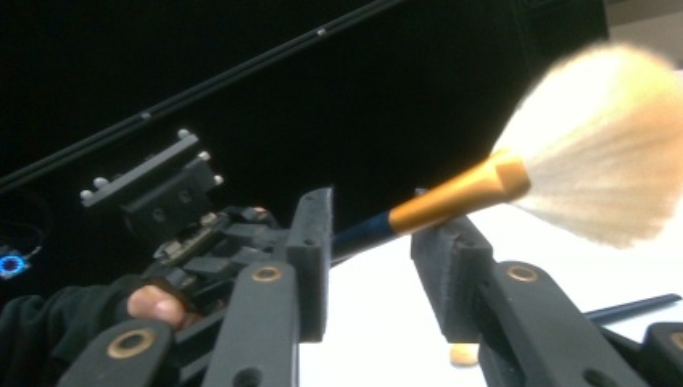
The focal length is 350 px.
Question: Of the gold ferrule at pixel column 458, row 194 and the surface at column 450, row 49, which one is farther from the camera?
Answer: surface at column 450, row 49

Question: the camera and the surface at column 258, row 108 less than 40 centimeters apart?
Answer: No

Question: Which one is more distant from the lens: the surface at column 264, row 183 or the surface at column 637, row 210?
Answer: surface at column 264, row 183

